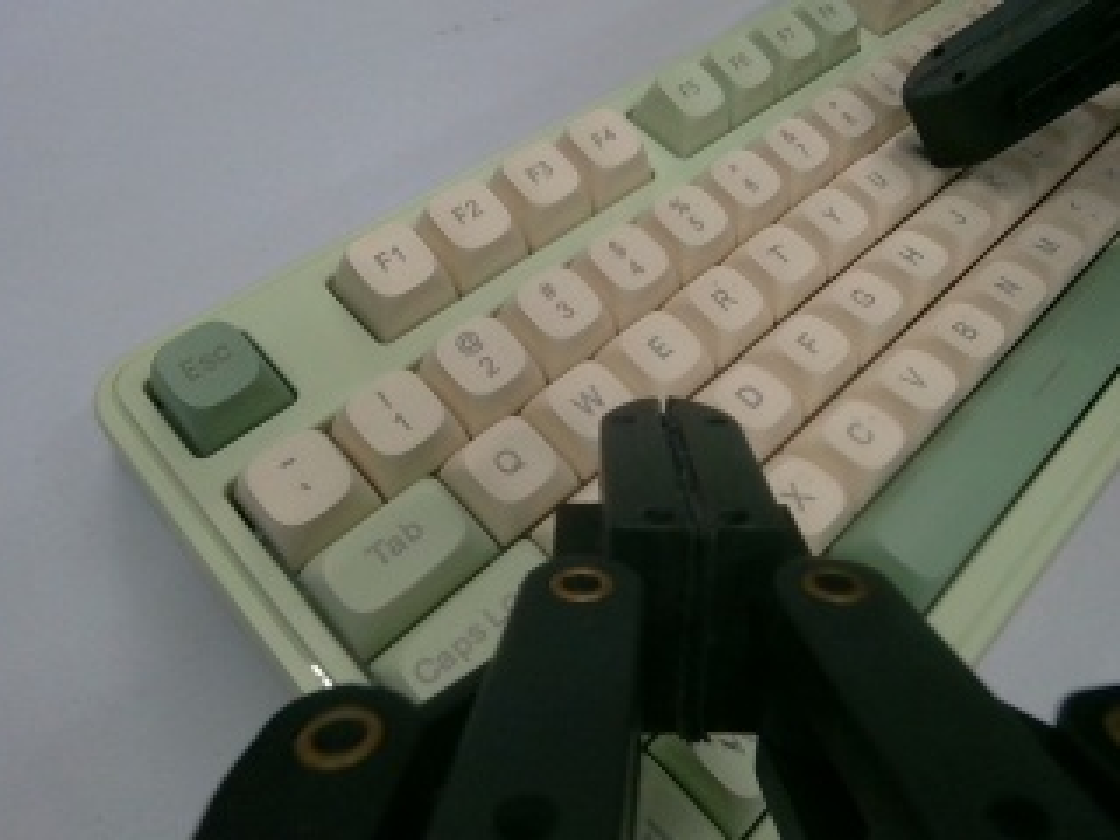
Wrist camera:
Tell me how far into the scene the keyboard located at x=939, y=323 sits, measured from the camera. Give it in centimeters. Maybe 16 cm.
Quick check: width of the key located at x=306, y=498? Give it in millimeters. I'd estimate 17 mm.
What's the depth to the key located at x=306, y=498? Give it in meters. About 0.12 m.
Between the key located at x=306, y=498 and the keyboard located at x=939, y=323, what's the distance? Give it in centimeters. Roughly 13 cm in a straight line.
